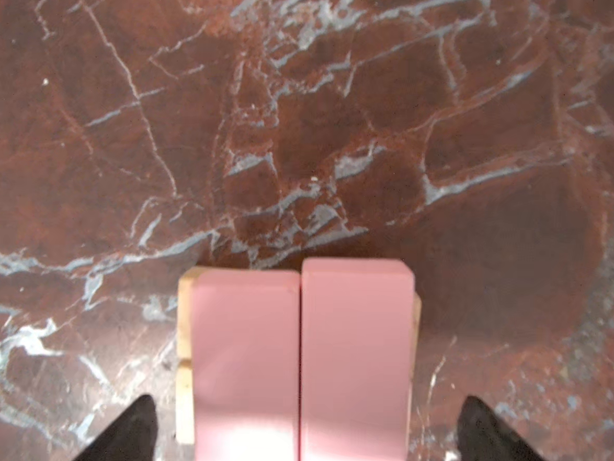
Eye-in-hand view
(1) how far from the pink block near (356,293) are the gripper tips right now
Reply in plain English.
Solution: The fingertips are 33 millimetres from the pink block near (356,293).
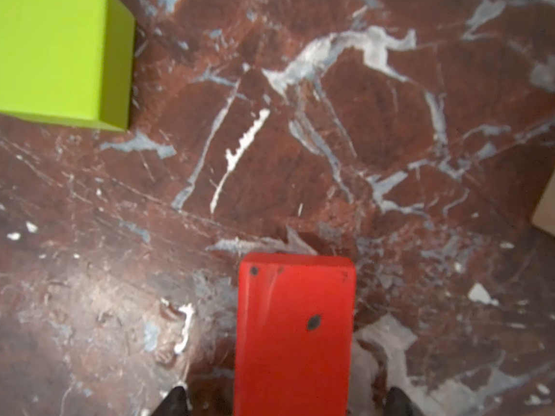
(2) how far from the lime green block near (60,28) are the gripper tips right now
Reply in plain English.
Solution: The fingertips are 108 millimetres from the lime green block near (60,28).
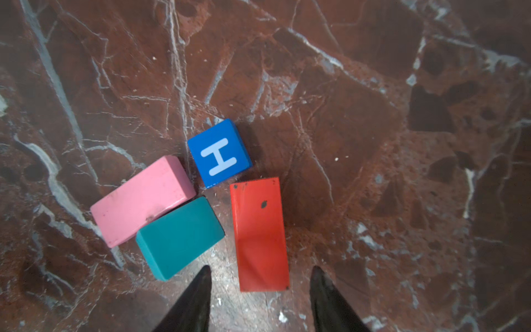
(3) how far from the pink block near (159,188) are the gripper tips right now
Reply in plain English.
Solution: The fingertips are 74 millimetres from the pink block near (159,188).
